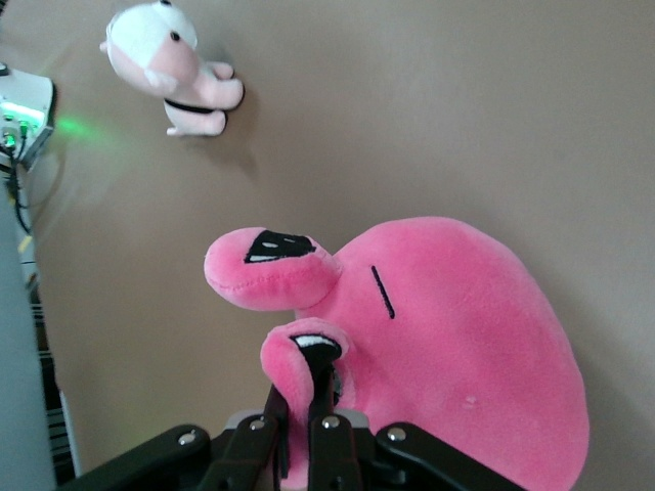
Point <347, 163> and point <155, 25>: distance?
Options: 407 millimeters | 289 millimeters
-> 289 millimeters
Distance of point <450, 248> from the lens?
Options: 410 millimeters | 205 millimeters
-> 205 millimeters
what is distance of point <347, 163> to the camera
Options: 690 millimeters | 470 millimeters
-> 470 millimeters
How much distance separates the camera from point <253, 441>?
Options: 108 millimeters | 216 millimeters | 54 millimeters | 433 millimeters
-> 108 millimeters
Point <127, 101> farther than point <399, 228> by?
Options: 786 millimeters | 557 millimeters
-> 557 millimeters
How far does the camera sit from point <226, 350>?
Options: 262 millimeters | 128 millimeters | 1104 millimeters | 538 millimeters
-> 538 millimeters
